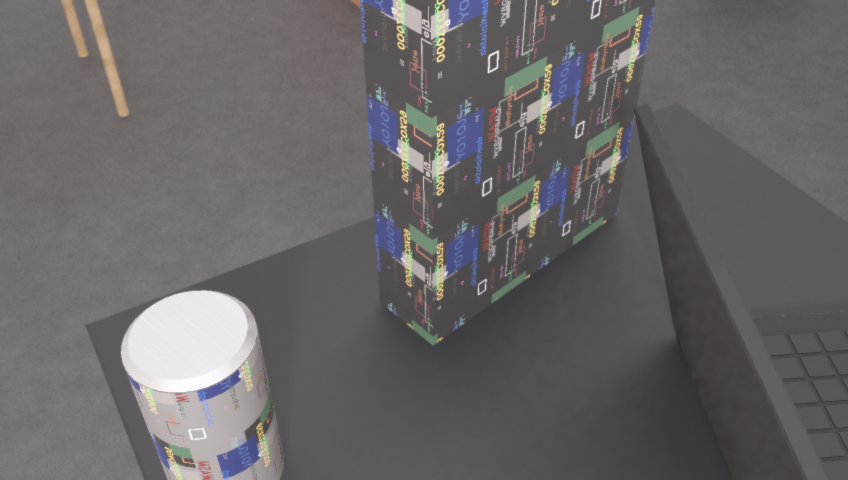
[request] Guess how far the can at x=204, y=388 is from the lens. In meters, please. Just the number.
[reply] 0.41
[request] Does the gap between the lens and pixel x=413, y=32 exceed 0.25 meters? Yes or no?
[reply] Yes.
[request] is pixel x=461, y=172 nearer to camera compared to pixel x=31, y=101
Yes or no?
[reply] Yes.
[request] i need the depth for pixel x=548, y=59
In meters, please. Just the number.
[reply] 0.50
